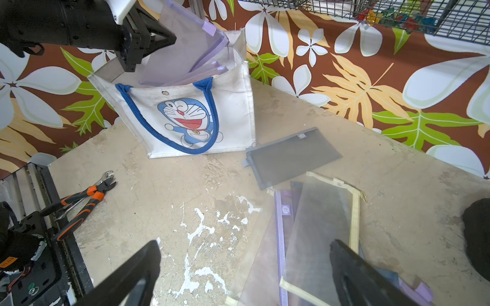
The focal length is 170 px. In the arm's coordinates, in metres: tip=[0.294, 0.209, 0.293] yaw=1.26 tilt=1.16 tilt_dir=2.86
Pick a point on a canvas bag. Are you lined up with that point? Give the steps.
Canvas bag: pixel (233, 106)
Going straight down, the gripper lands at: (256, 289)
Gap right in the picture ≈ -0.037 m
Gap up in the picture ≈ 0.298 m
Picture right, in the arm's axes = (cos(yaw), sin(yaw)) = (cos(1.26), sin(1.26)) = (0.306, 0.952)
Picture up, in the arm's axes = (-sin(yaw), cos(yaw)) = (-0.952, 0.306)
Move = gap right × picture right + gap up × picture up = -0.037 × (0.306, 0.952) + 0.298 × (-0.952, 0.306) = (-0.295, 0.056) m
New position = tip + move = (0.294, 0.209) + (-0.295, 0.056) = (-0.001, 0.265) m
Distance to move = √((-0.295)² + 0.056²) = 0.300 m
Lined up (within 0.02 m)? 0.300 ≥ 0.02, so no
